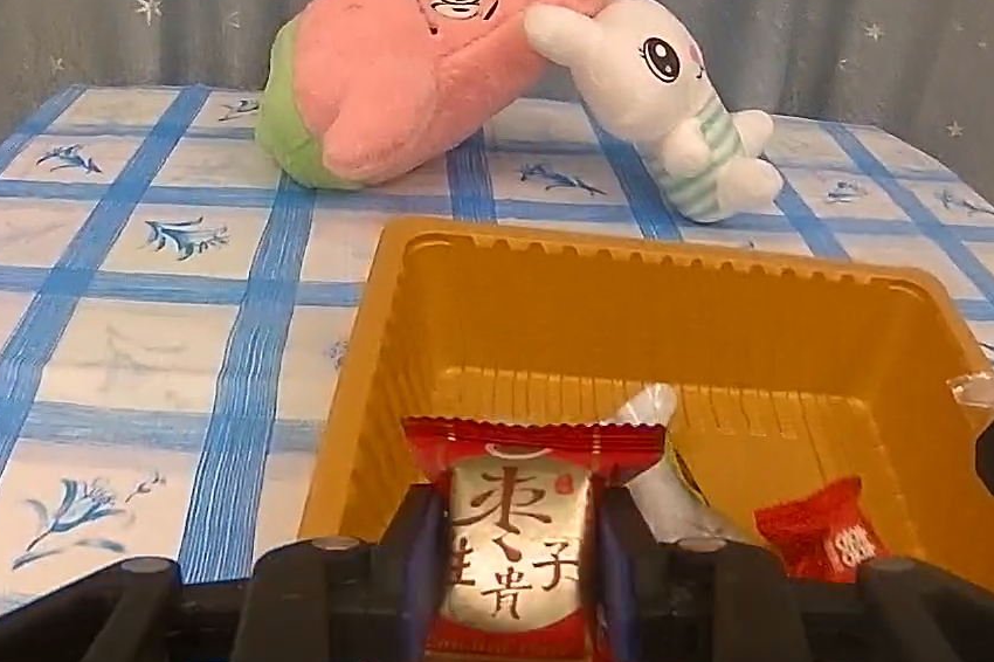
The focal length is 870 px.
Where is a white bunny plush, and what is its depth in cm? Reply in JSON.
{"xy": [669, 102], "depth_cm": 51.5}
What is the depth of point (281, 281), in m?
0.463
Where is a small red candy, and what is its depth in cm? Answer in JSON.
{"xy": [827, 536], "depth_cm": 30.6}
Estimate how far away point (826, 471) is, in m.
0.376
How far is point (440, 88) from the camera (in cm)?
51.8
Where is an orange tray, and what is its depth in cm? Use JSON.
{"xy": [663, 280], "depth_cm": 39.7}
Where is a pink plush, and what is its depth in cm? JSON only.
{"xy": [428, 80], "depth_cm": 50.7}
